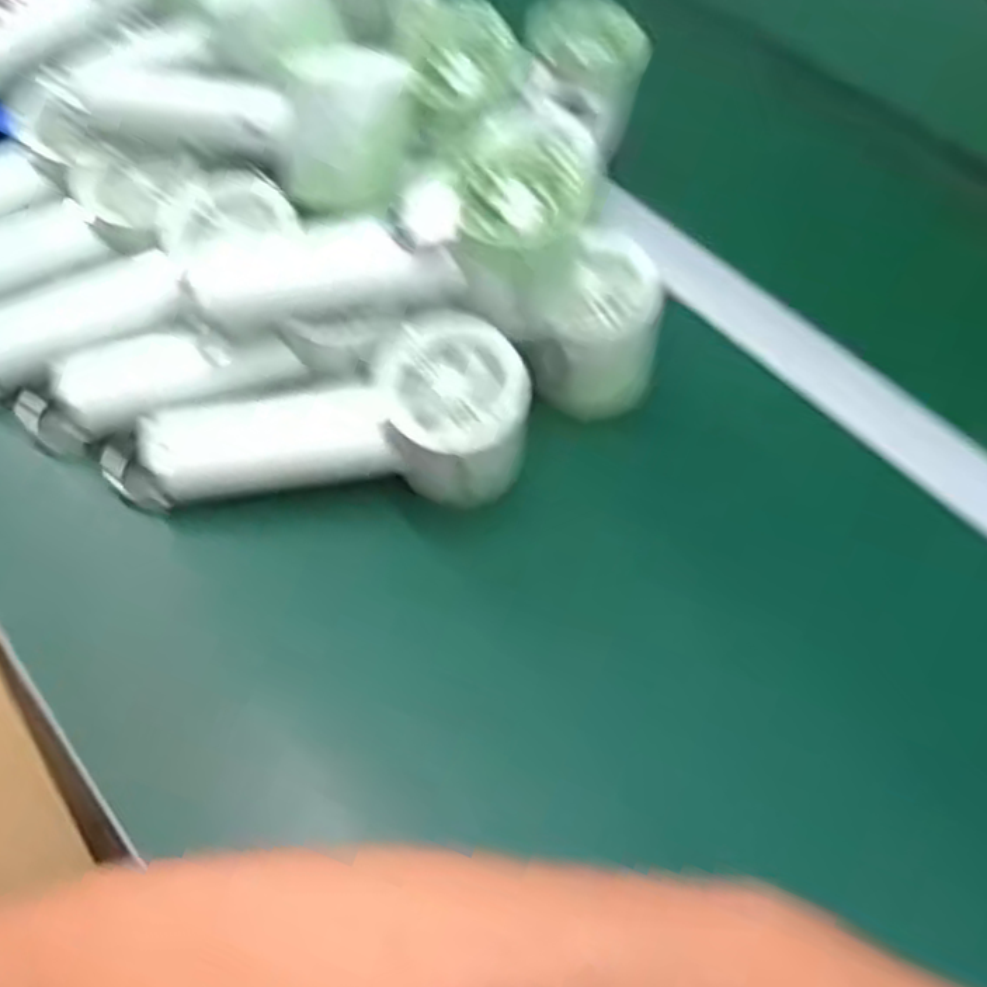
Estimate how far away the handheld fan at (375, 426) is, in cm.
46.6
